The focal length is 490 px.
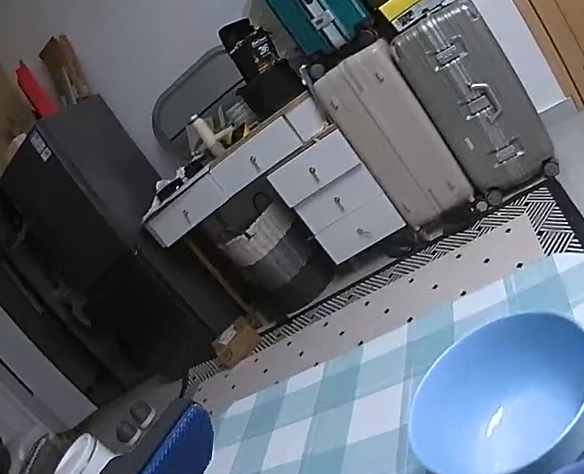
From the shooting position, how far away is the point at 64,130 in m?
2.35

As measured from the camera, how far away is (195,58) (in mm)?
2456

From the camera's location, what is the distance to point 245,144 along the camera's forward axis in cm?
208.3

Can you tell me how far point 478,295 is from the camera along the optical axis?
680mm

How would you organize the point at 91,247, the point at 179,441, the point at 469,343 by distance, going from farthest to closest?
the point at 91,247
the point at 469,343
the point at 179,441

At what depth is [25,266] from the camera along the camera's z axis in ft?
9.27

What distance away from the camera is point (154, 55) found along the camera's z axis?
250.0cm

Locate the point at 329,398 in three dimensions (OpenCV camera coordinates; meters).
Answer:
(0.053, 0.253, 0.739)

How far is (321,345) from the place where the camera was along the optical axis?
77.91 inches

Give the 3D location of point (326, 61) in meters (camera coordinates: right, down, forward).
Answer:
(0.118, -0.722, 1.928)

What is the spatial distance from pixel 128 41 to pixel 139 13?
169 mm

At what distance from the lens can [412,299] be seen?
1.79m

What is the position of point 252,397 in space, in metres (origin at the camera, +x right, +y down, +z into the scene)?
(-0.086, 0.308, 0.915)

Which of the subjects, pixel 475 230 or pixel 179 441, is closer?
pixel 179 441

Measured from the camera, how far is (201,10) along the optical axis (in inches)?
91.61

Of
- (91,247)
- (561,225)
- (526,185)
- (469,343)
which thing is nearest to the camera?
(469,343)

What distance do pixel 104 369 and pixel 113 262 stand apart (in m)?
1.09

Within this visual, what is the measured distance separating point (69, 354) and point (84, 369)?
0.503ft

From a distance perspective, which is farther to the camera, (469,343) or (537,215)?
(537,215)

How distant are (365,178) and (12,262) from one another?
2371 mm

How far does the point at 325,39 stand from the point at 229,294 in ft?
4.76

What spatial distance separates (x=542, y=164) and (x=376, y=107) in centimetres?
72.6

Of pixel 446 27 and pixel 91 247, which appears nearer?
pixel 446 27
